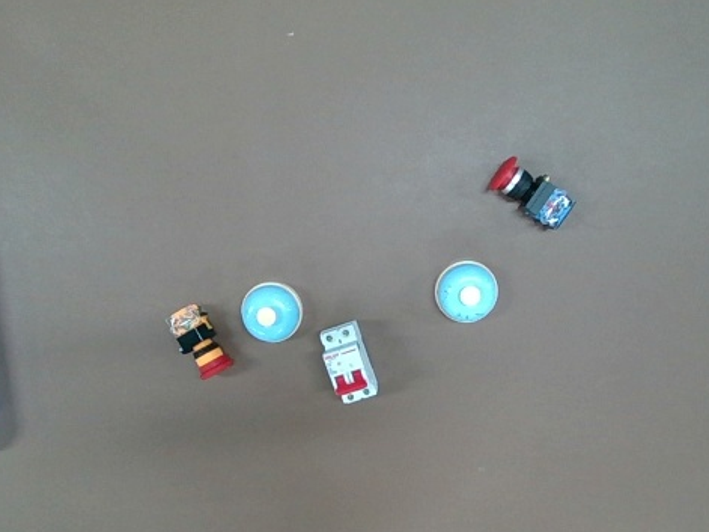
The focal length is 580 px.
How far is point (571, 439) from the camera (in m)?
0.64
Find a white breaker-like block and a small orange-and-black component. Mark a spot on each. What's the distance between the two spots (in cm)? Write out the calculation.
White breaker-like block: pixel (345, 354), depth ~ 56.8 cm
Small orange-and-black component: pixel (191, 327), depth ~ 60.4 cm
Gap in the image plane ~ 16.3 cm
Depth gap = 60.4 - 56.8 = 3.6 cm
Distance = sqrt(gap in the image plane**2 + depth gap**2) = sqrt(16.3**2 + 3.6**2) = 16.7 cm
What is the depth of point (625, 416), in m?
0.63
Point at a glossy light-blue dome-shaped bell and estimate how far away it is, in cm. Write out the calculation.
Location: (271, 309)
Edge pixels: (241, 311), (301, 311)
Size in the image = 301 - 241 = 60 px
Actual size ~ 6.1 cm
Depth = focal length * actual size / size in the image = 580 * 6.1 / 60 = 59.0 cm
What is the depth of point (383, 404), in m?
0.64
